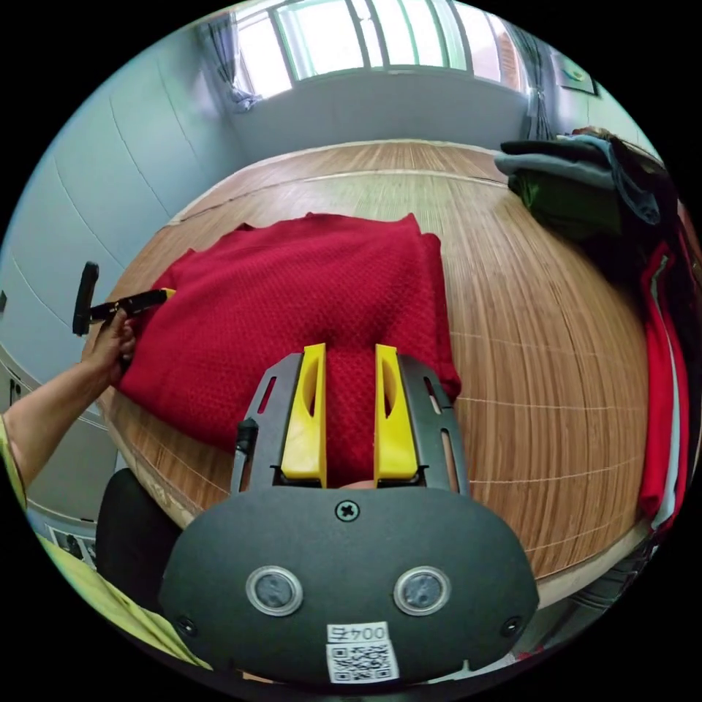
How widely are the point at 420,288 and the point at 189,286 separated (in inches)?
12.91

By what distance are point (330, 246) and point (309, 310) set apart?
0.114m

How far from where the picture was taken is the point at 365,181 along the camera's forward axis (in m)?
0.432

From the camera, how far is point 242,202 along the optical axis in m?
0.498

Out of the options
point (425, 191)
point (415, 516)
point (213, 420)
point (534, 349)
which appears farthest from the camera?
point (425, 191)

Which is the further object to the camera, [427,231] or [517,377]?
[427,231]

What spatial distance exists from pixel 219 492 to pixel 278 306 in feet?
0.645

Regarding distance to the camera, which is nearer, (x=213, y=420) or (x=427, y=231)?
(x=213, y=420)

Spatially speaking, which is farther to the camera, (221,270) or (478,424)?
(221,270)

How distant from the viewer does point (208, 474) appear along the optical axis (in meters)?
0.165

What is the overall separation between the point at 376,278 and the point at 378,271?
0.041 feet

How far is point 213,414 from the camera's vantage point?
142 mm

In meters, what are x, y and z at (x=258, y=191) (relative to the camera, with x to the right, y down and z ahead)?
(-0.324, -0.573, 0.527)

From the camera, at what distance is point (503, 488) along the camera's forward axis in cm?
12.9

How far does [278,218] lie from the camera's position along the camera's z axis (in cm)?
38.0

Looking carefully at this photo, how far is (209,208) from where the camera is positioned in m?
0.579

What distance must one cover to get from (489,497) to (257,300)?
0.946ft

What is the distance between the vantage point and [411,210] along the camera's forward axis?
1.092 ft

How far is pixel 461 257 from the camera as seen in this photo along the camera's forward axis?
10.18 inches

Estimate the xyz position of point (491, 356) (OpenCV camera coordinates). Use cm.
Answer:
(14.4, -0.2, 18.7)

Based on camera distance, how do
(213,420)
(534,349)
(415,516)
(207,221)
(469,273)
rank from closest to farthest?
(415,516) → (213,420) → (534,349) → (469,273) → (207,221)

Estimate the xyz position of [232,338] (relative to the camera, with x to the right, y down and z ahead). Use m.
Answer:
(-0.115, -0.020, 0.177)

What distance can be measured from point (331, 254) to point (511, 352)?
0.234 metres
